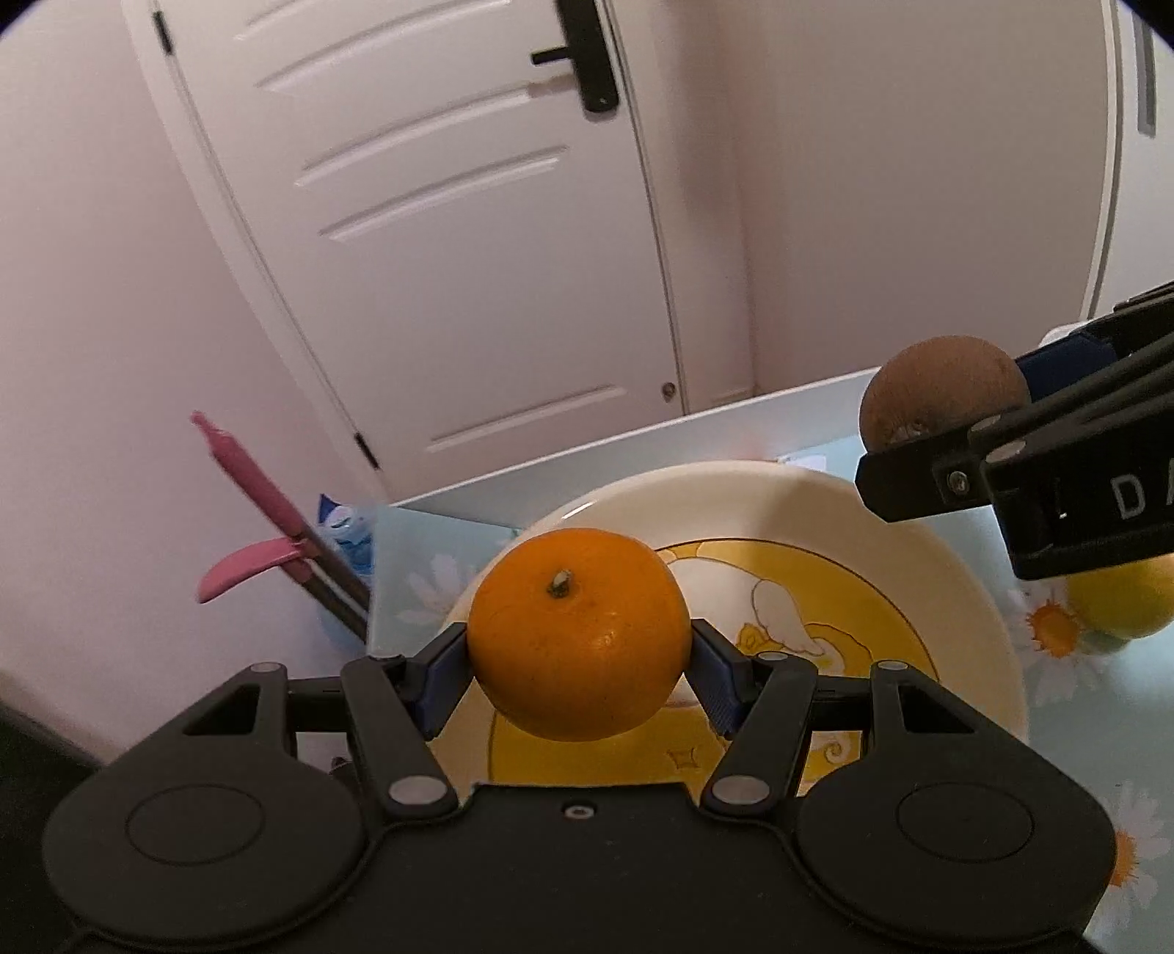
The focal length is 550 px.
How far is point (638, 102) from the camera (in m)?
0.81
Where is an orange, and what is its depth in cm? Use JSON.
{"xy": [580, 634], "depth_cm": 12.2}
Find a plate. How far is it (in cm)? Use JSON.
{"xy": [772, 551], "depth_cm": 21.7}
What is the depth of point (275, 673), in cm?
8.9
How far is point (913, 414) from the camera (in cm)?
11.8
